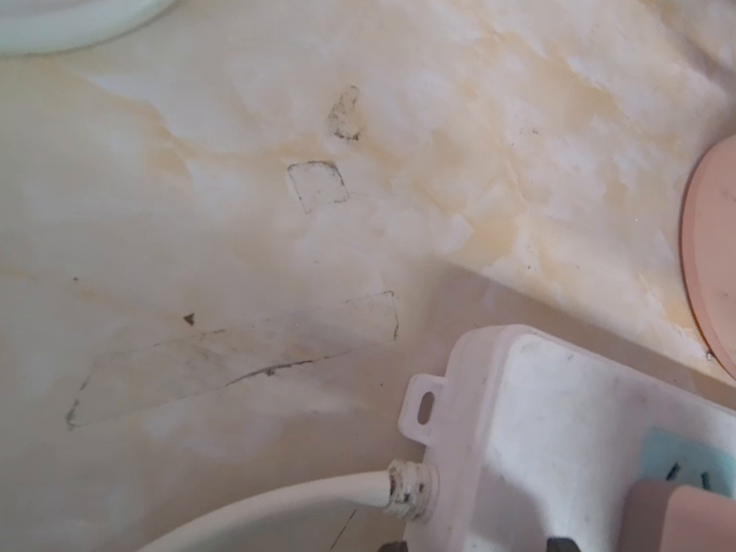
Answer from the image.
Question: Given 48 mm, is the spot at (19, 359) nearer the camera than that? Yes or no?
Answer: No.

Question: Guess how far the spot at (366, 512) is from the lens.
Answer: Around 114 mm.

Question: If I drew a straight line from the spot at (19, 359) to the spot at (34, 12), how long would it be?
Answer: Around 66 mm.

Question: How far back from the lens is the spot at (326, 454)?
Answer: Around 114 mm.

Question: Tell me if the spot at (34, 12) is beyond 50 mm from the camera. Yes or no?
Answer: Yes.

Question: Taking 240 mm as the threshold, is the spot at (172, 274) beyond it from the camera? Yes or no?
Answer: No.

